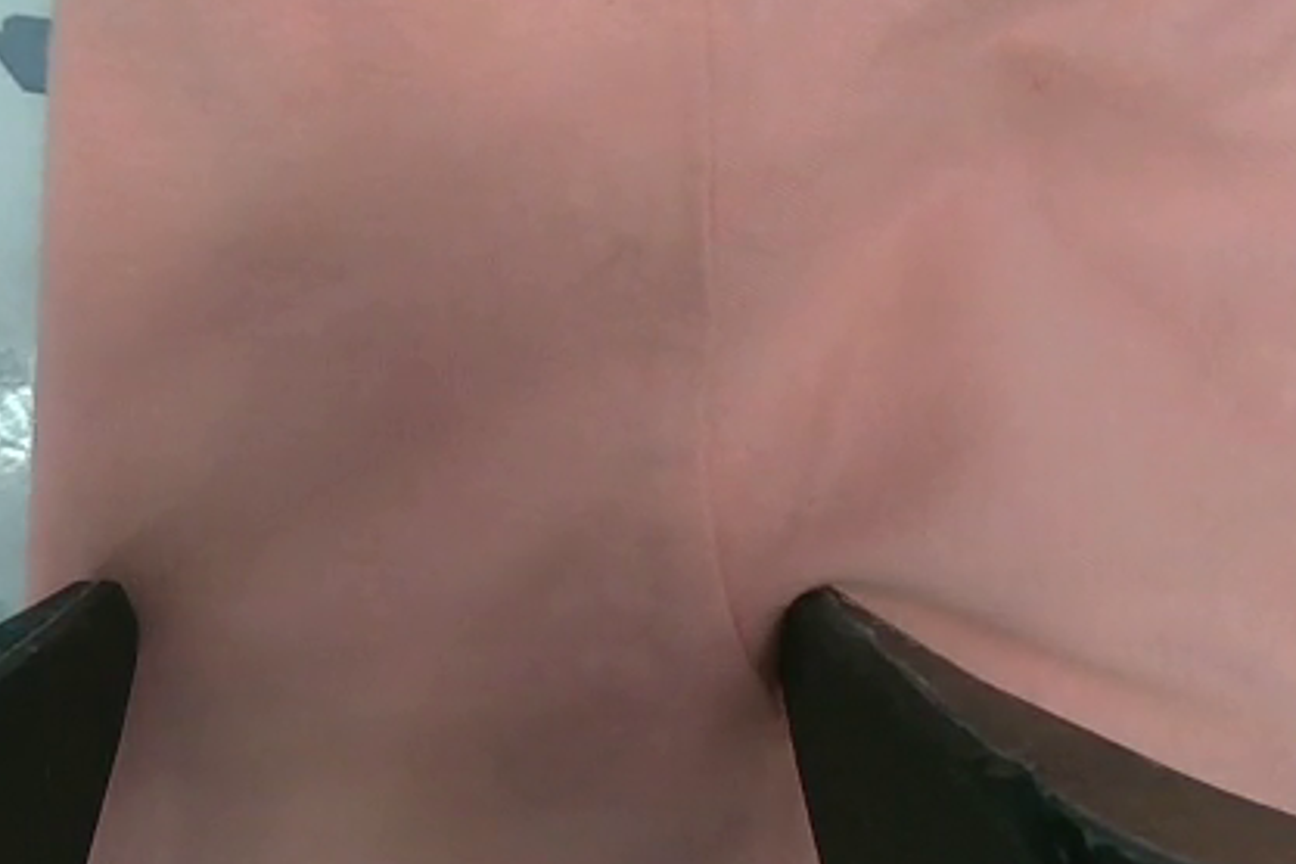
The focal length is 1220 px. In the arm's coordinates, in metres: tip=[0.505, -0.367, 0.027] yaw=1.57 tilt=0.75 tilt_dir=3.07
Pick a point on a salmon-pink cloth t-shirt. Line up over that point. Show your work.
Salmon-pink cloth t-shirt: pixel (707, 132)
Going straight down, the gripper lands at: (449, 600)
Gap right in the picture: about 0.031 m
Gap up in the picture: about 0.058 m
Picture right, in the arm's axes = (cos(yaw), sin(yaw)) = (cos(1.57), sin(1.57)) = (0.001, 1.000)
Picture up, in the arm's axes = (-sin(yaw), cos(yaw)) = (-1.000, 0.001)
Move = gap right * picture right + gap up * picture up = 0.031 * (0.001, 1.000) + 0.058 * (-1.000, 0.001) = (-0.058, 0.031) m
Goal = tip + move = (0.505, -0.367) + (-0.058, 0.031) = (0.447, -0.336) m
Length of the move = sqrt((-0.058)^2 + 0.031^2) = 0.066 m
Already lined up (within 0.02 m)? 0.066 >= 0.02, so no
